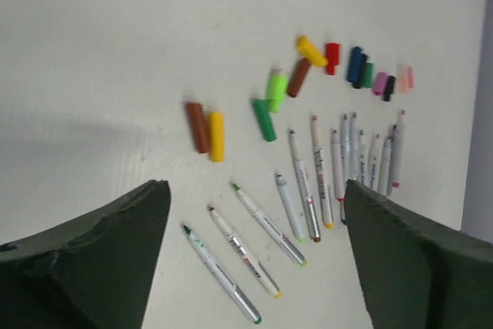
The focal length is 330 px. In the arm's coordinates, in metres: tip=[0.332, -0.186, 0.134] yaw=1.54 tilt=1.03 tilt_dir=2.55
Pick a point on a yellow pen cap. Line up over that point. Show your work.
Yellow pen cap: pixel (216, 119)
Spot straight below the gripper: (145, 162)
Error right in the picture ≈ 0.056 m
Error up in the picture ≈ 0.034 m
Picture right, in the arm's axes = (cos(yaw), sin(yaw)) = (cos(1.54), sin(1.54)) = (0.031, 1.000)
Picture up, in the arm's axes = (-sin(yaw), cos(yaw)) = (-1.000, 0.031)
Move = error right × picture right + error up × picture up = 0.056 × (0.031, 1.000) + 0.034 × (-1.000, 0.031) = (-0.032, 0.057) m
New position = tip + move = (0.332, -0.186) + (-0.032, 0.057) = (0.300, -0.129) m
Length of the move = √((-0.032)² + 0.057²) = 0.065 m
Already lined up (within 0.02 m)? 0.065 ≥ 0.02, so no
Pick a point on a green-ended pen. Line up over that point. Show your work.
Green-ended pen: pixel (214, 266)
Spot straight below the gripper: (145, 162)
Error right in the picture ≈ 0.058 m
Error up in the picture ≈ -0.094 m
Picture right, in the arm's axes = (cos(yaw), sin(yaw)) = (cos(1.54), sin(1.54)) = (0.031, 1.000)
Picture up, in the arm's axes = (-sin(yaw), cos(yaw)) = (-1.000, 0.031)
Move = error right × picture right + error up × picture up = 0.058 × (0.031, 1.000) + (-0.094) × (-1.000, 0.031) = (0.096, 0.055) m
New position = tip + move = (0.332, -0.186) + (0.096, 0.055) = (0.428, -0.131) m
Length of the move = √(0.096² + 0.055²) = 0.111 m
Already lined up (within 0.02 m)? 0.111 ≥ 0.02, so no
